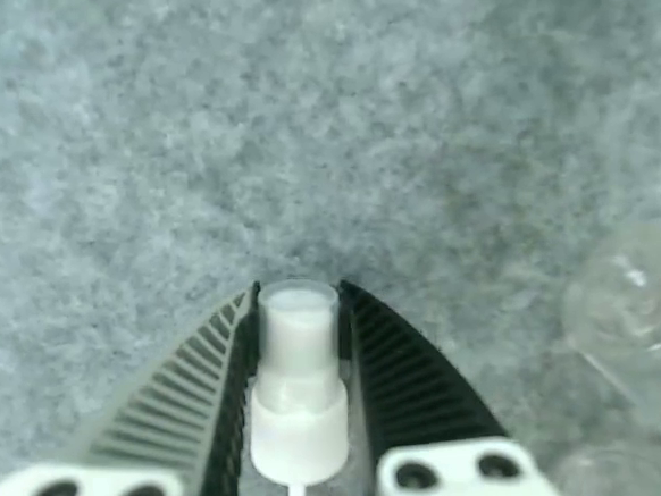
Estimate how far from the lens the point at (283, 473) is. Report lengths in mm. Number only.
128
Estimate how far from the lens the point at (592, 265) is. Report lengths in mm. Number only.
150
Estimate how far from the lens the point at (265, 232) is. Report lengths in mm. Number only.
143
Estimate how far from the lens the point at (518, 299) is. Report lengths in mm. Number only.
154
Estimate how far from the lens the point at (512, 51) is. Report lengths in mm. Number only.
132
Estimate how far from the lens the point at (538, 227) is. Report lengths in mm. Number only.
147
